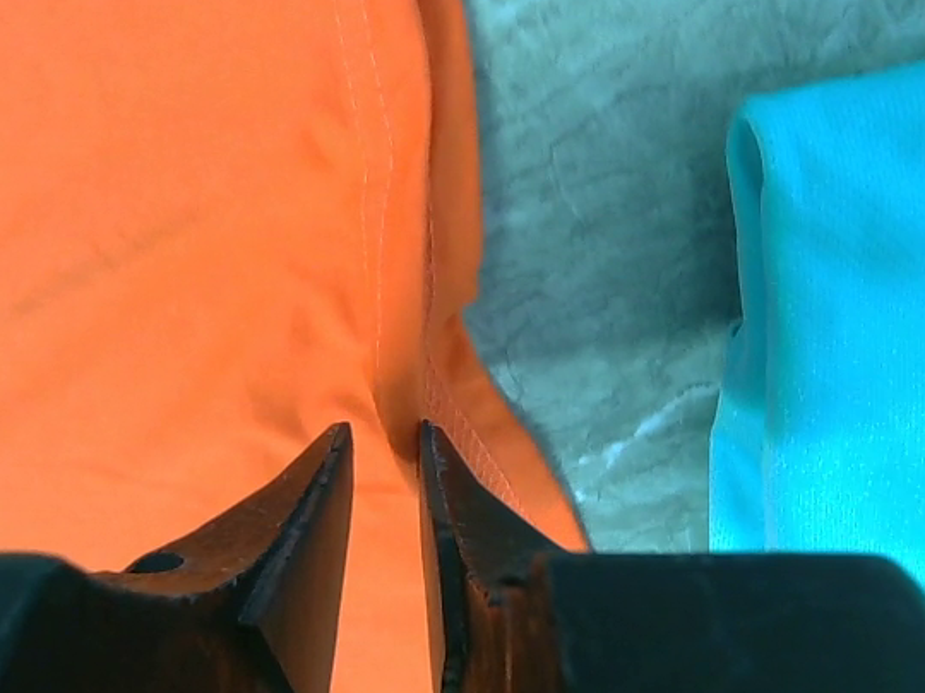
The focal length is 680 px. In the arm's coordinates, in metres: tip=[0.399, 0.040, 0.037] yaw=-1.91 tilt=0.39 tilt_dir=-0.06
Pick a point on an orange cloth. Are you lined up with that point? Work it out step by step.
Orange cloth: at (163, 216)
Where the gripper would land: (394, 399)
Gap right in the image ≈ -0.054 m
Gap up in the image ≈ 0.041 m
Image right, in the arm's axes = (cos(yaw), sin(yaw)) = (cos(-1.91), sin(-1.91)) = (-0.333, -0.943)
Image up, in the arm's axes = (-sin(yaw), cos(yaw)) = (0.943, -0.333)
Move = gap right · image right + gap up · image up = -0.054 · (-0.333, -0.943) + 0.041 · (0.943, -0.333) = (0.057, 0.037) m
Goal = tip + move = (0.399, 0.040) + (0.057, 0.037) = (0.456, 0.077) m
Distance to move = √(0.057² + 0.037²) = 0.068 m
Lined up (within 0.02 m)? 0.068 ≥ 0.02, so no
